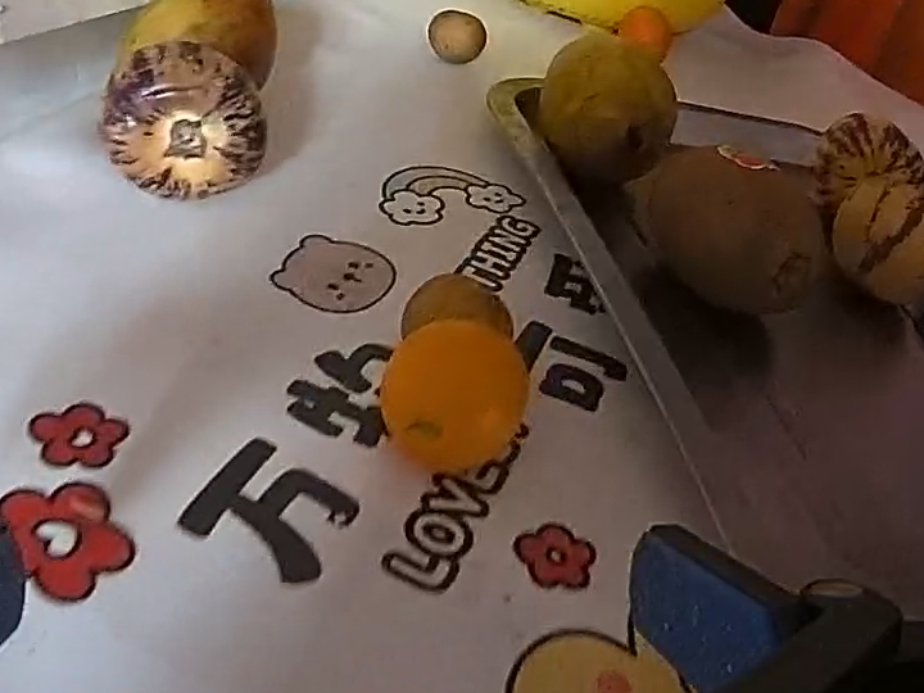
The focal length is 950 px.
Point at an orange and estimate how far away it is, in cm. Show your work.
Pixel: (457, 383)
Opposite edges: (454, 320), (454, 471)
Apparent size = 471 - 320 = 151 px
Actual size: about 3.4 cm
Distance = focal length * actual size / apparent size = 950 * 3.4 / 151 = 21.4 cm
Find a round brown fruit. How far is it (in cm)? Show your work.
Pixel: (186, 132)
Opposite edges: (103, 132), (260, 107)
Apparent size = sqrt((260 - 103)^2 + (132 - 107)^2) = 159 px
Actual size: about 4.7 cm
Distance = focal length * actual size / apparent size = 950 * 4.7 / 159 = 28.1 cm
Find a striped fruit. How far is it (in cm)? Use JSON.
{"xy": [892, 243], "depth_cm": 29.7}
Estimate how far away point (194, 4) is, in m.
0.316
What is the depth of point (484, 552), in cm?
19.8
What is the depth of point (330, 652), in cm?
17.1
